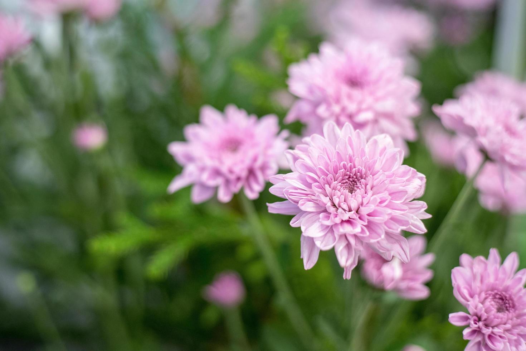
width (the layered petal arrangement at 350,196) (inches)	2
the green stem at 454,213 to the layered petal arrangement at 350,196 straight line (inches)	3
estimated depth of the layered petal arrangement at 350,196 (inches)	8
